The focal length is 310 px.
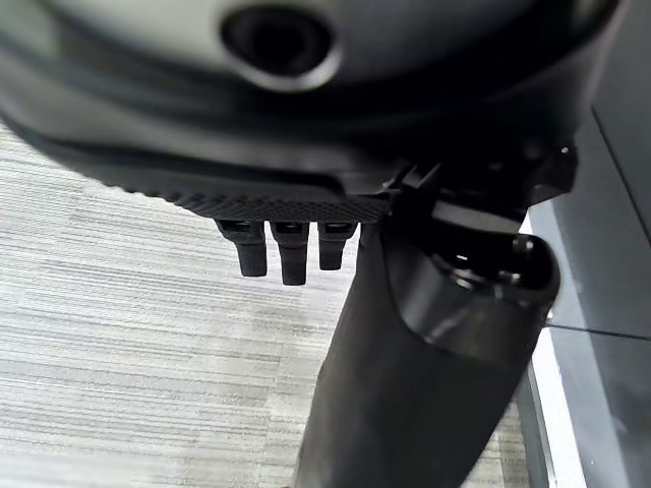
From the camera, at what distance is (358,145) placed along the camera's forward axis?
0.057 meters

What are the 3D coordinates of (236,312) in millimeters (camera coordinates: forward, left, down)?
(569, 192, 105)

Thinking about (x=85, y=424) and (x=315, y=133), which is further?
(x=85, y=424)

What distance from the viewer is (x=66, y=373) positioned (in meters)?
0.508

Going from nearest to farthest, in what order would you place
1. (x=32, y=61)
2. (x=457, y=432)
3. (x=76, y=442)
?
1. (x=32, y=61)
2. (x=457, y=432)
3. (x=76, y=442)

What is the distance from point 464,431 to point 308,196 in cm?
5.9

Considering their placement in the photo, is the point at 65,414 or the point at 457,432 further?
the point at 65,414

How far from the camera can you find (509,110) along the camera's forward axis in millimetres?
53

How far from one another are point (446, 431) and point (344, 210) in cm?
5.3

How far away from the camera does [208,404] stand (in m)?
0.512

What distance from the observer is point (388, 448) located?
0.068 meters

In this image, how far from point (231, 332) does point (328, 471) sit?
1.711 ft

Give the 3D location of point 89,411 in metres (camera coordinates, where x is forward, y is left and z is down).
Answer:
(0.492, 0.403, 0.249)

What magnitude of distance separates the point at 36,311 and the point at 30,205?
0.223 metres

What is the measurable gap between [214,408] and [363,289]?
55.0 cm

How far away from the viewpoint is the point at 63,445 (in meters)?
0.474

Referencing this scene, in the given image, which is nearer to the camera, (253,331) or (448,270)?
(448,270)

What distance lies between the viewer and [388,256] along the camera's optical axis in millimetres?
62

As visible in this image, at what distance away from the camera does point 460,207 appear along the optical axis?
2.41 inches

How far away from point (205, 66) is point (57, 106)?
26mm

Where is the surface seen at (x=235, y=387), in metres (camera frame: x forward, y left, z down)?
(0.529, 0.180, 0.226)

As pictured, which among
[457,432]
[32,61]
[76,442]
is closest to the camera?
[32,61]

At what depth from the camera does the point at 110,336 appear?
531 millimetres
